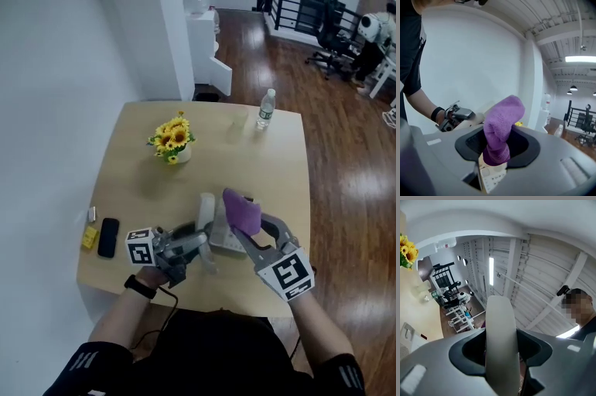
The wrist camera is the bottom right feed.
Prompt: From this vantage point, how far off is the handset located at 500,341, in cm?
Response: That's 7.8 cm.

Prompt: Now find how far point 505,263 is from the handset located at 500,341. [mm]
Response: They're about 2795 mm apart.

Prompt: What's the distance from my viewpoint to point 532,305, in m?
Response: 2.184 m, roughly.

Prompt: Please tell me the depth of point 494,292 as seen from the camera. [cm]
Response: The depth is 419.7 cm.

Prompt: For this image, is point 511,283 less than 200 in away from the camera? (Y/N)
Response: Y

